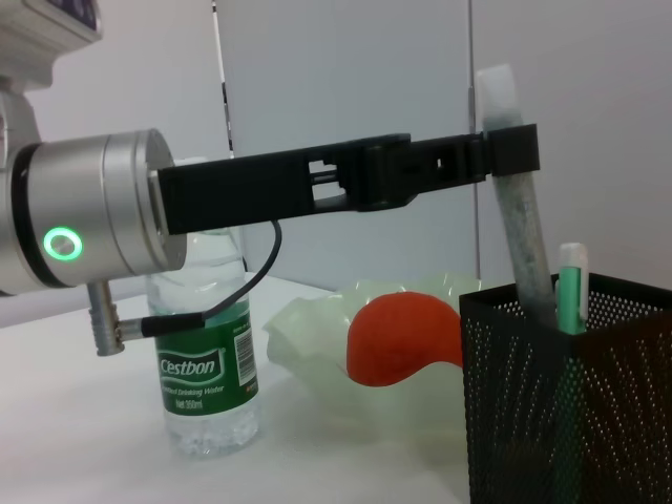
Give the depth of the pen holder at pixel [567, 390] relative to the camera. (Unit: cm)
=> 24 centimetres.
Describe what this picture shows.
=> A robot arm with a black gripper reaches across a white table, near a bottle, a pale wavy-edged bowl with a red-orange object by it, and a black mesh container.
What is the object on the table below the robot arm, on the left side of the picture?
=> It is a clear plastic water bottle with a green Cestbon label.
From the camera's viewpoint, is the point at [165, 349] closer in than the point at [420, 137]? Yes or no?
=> Yes.
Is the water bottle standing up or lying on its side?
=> Standing upright
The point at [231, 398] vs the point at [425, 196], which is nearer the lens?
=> The point at [231, 398].
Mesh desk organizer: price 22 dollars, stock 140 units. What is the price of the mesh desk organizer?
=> 22 dollars
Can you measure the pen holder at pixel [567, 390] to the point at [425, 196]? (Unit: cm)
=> 38 centimetres.
